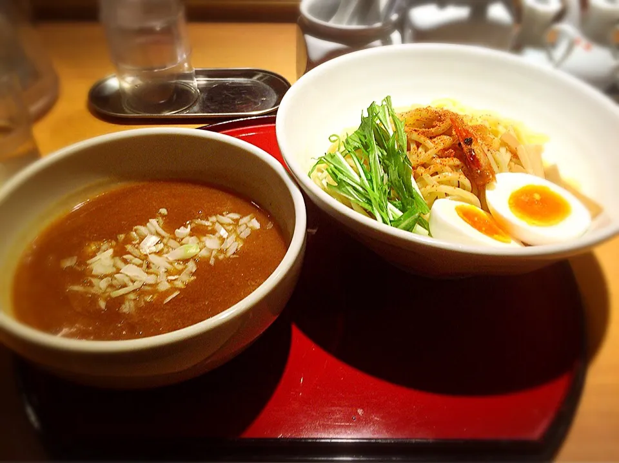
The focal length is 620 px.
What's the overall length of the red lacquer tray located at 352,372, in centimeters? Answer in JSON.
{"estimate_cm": 29.8}
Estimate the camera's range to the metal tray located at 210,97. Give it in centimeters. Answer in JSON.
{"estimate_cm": 53.3}
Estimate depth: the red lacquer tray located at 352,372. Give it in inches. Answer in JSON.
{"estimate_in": 13.2}
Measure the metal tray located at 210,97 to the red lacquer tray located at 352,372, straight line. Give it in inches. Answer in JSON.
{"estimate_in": 11.7}
